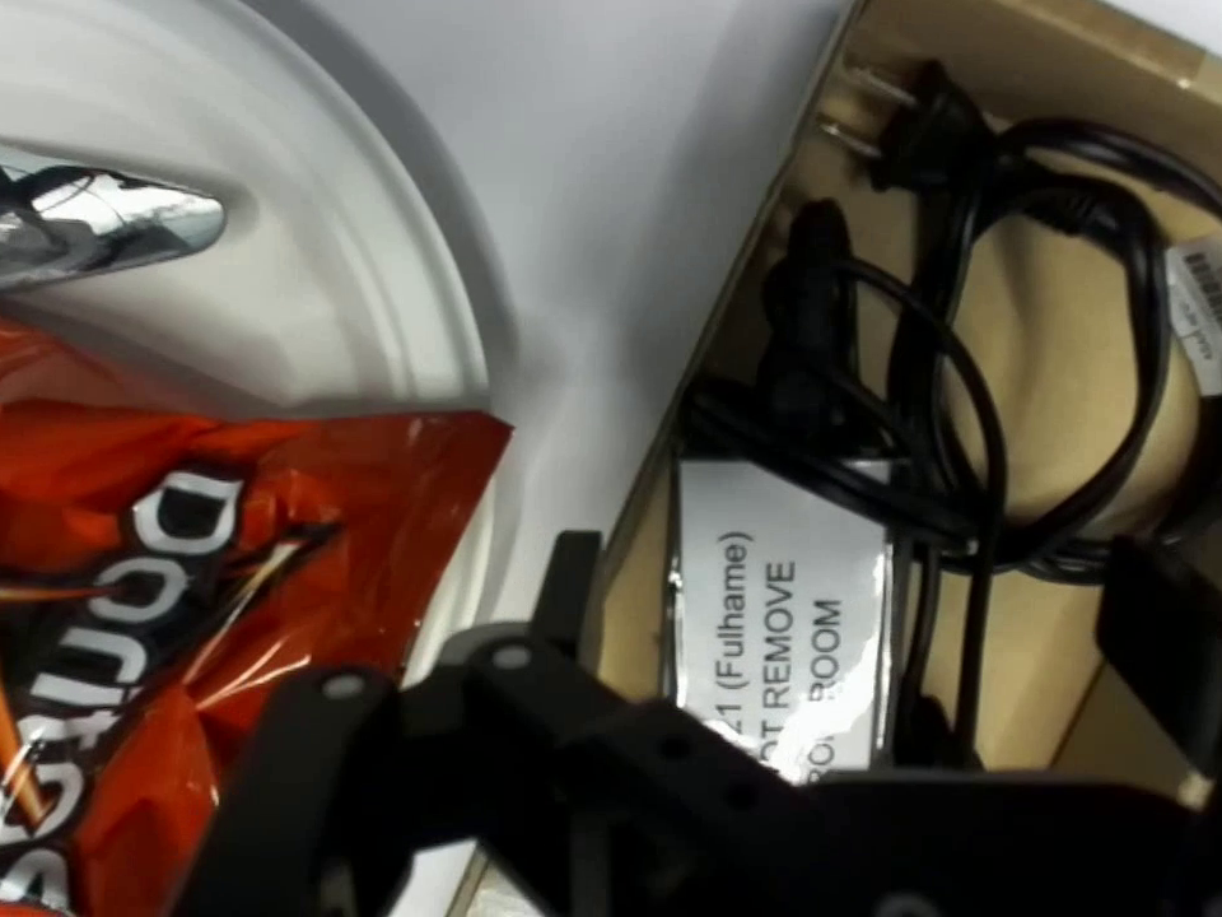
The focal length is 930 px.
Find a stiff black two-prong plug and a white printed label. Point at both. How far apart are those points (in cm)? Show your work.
Stiff black two-prong plug: pixel (933, 135), depth ≈ 19.4 cm
White printed label: pixel (783, 599), depth ≈ 18.3 cm
Difference in the image plane ≈ 10.0 cm
Depth difference = 19.4 - 18.3 = 1.1 cm
Total distance = sqrt(difference in the image plane^2 + depth difference^2) = sqrt(10.0^2 + 1.1^2) = 10.1 cm
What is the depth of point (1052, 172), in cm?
20.0
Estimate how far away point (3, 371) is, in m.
0.181
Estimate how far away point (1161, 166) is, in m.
0.184
